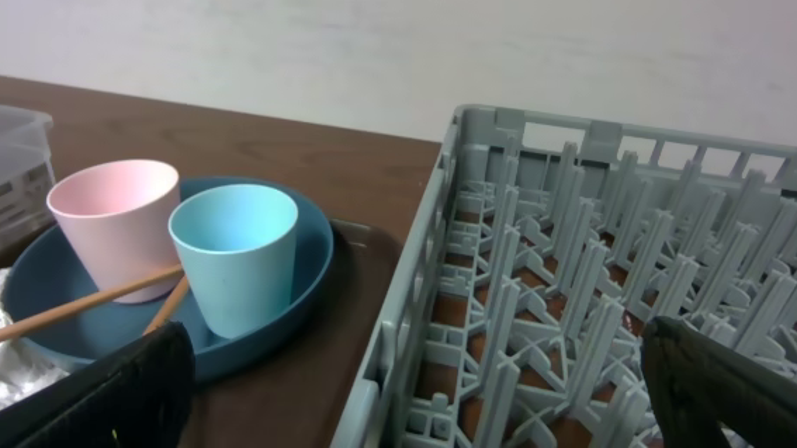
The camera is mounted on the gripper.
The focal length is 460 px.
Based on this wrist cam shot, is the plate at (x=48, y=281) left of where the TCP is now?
yes
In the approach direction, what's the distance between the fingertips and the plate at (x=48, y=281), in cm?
17.4 cm
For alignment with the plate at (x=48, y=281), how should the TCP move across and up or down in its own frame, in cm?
left by 23.9 cm; down by 10.6 cm
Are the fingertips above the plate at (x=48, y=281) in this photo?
no
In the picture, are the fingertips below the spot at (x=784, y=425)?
no
